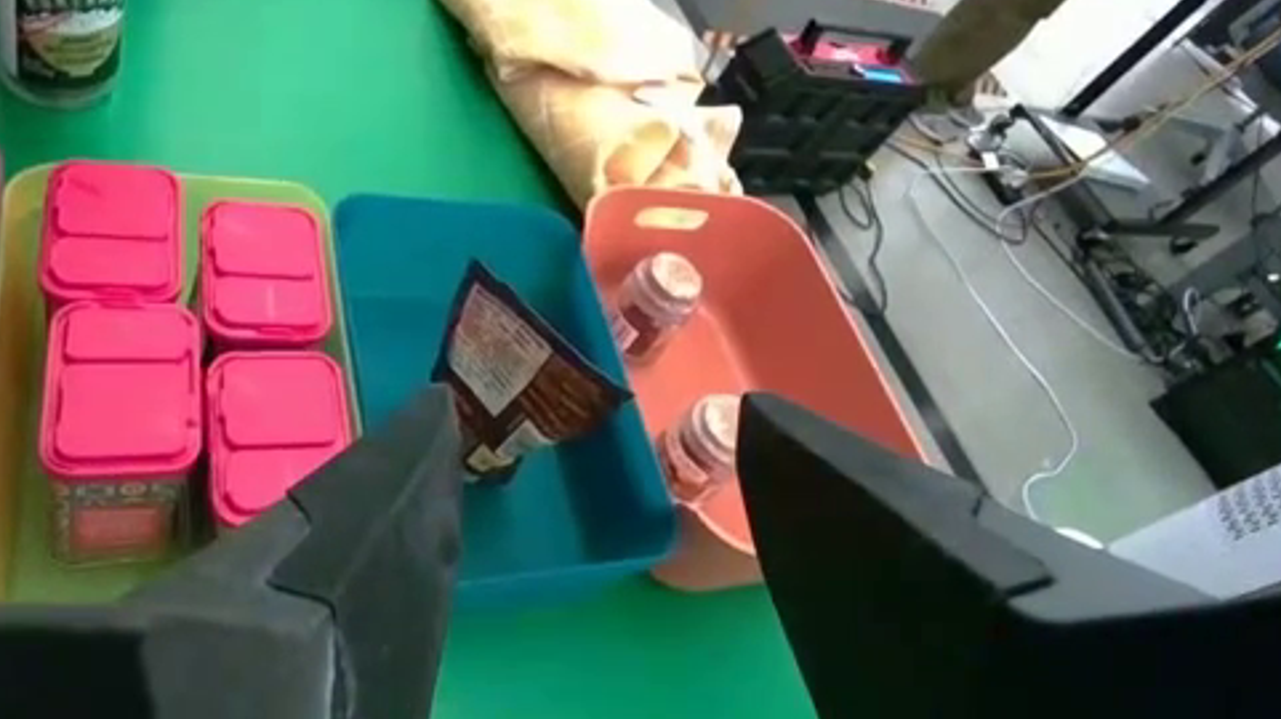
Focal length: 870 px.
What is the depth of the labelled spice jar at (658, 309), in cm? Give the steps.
Physical size: about 4.0 cm
Edge pixels: (625, 276), (678, 329)
Size in pixels = sqrt((678 - 625)^2 + (329 - 276)^2) = 75 px
Depth = focal length * physical size / size in pixels = 870 * 4.0 / 75 = 46.4 cm
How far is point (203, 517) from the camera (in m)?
0.303
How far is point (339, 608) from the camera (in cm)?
5.9
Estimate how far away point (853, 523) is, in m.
0.076
